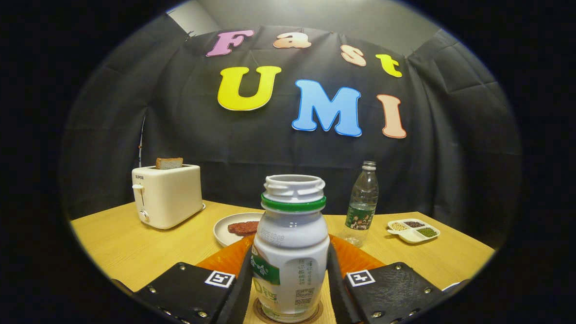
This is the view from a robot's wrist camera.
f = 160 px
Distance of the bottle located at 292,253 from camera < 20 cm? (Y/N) Y
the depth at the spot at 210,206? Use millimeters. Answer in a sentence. The spot at 210,206 has a depth from the camera of 475 mm.
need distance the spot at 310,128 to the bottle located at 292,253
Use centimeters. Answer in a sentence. The distance separating the spot at 310,128 and the bottle located at 292,253 is roughly 64.0 cm.
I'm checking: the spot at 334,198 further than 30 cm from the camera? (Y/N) Y
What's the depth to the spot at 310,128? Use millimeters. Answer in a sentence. From the viewpoint of this photo, the spot at 310,128 is 671 mm away.
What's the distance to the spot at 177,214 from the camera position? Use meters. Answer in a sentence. The spot at 177,214 sits 0.296 m from the camera.
